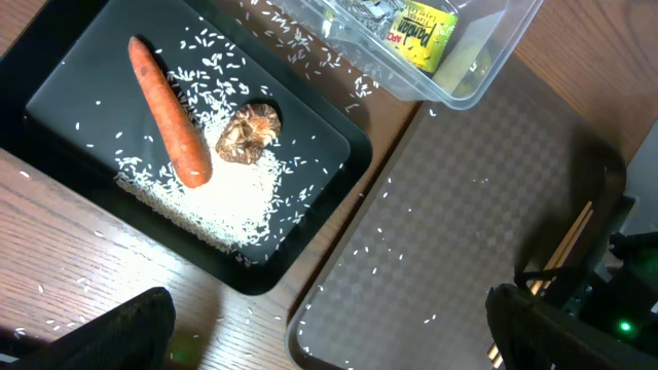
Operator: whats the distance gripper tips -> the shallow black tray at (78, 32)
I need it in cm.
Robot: 31.9
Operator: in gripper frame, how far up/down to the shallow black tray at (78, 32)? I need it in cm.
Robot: 6.6 up
